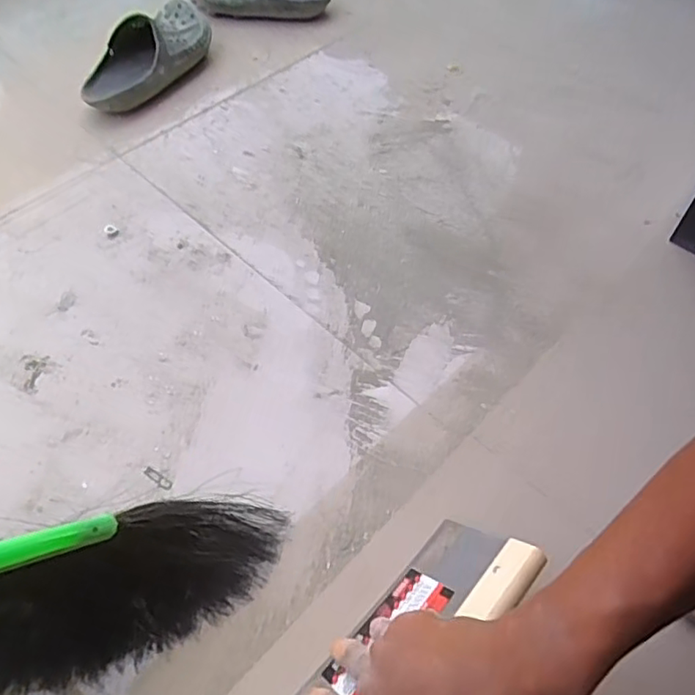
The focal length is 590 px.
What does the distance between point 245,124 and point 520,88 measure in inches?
16.32

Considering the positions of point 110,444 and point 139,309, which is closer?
point 110,444

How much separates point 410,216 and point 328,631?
0.47 metres

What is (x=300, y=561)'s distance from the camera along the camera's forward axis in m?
0.51

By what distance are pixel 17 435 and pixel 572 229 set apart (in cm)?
65.1

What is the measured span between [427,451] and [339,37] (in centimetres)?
69.0

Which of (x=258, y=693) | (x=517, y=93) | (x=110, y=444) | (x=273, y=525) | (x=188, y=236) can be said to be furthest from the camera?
(x=517, y=93)

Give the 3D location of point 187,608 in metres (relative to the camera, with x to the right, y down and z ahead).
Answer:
(-0.126, 0.206, 0.481)

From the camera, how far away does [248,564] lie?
1.639 feet

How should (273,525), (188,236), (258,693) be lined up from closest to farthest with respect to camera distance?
1. (258,693)
2. (273,525)
3. (188,236)

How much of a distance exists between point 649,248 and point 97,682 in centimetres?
69.8

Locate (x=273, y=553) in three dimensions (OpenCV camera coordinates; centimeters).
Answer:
(-6.1, 17.3, 50.7)

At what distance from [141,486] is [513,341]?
1.292ft

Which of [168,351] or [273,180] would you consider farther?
[273,180]

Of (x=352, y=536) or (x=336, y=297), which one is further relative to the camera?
(x=336, y=297)

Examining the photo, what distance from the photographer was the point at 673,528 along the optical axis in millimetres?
317

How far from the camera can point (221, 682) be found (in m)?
0.46

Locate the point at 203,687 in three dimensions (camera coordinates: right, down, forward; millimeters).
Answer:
(-107, 254, 456)

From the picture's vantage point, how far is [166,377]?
607 millimetres

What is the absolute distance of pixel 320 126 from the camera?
816 millimetres

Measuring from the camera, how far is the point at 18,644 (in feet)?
1.52

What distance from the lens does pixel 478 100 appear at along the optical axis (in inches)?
33.32

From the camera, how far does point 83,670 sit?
465 mm
